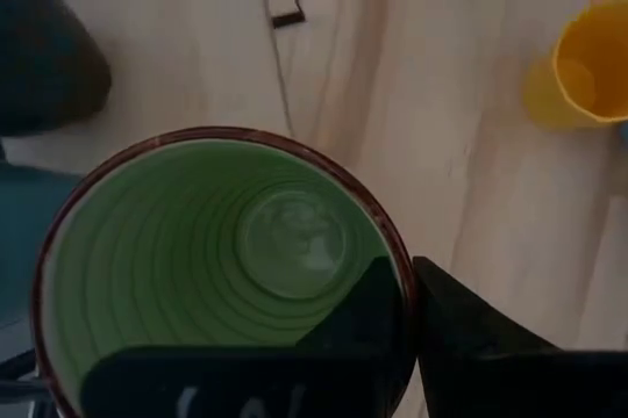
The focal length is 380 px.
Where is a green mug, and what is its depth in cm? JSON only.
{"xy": [219, 236], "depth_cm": 15.3}
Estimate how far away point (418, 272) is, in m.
0.09
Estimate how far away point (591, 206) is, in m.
0.37
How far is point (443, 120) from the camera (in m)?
0.37
